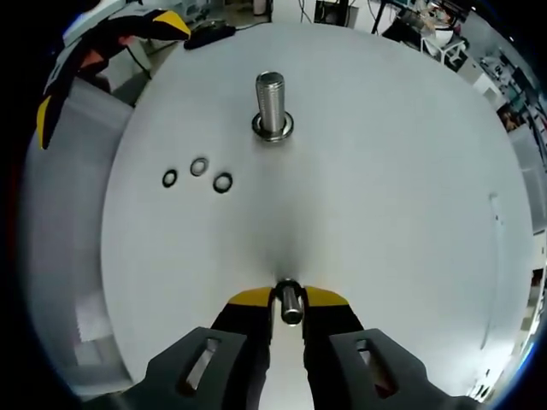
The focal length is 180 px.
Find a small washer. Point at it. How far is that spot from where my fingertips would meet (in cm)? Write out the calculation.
Where the fingertips would meet: pixel (286, 291), depth ≈ 12.5 cm
Small washer: pixel (223, 183), depth ≈ 14.9 cm
Forward = object depth - fingertip depth = 14.9 - 12.5 = 2.4 cm
Right of the fingertips ≈ -5.3 cm
Down from the fingertips ≈ -8.4 cm
Distance = √(forward² + right² + down²) = √(2.4² + (-5.3)² + (-8.4)²) = 10.2 cm
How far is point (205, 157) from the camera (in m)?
0.156
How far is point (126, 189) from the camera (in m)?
0.153
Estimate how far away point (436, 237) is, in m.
0.133
